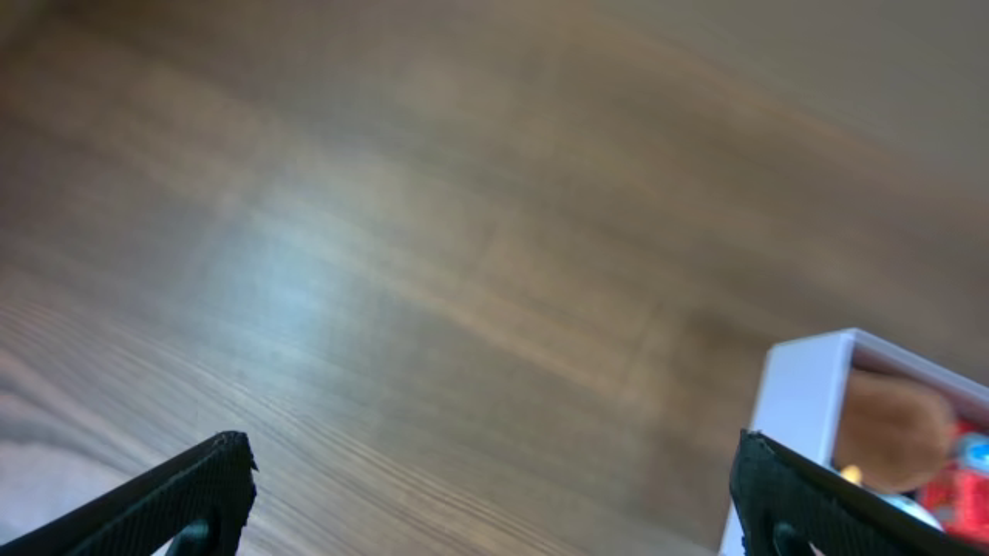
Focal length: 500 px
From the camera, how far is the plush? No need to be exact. About 15in.
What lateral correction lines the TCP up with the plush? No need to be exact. Right 12in.
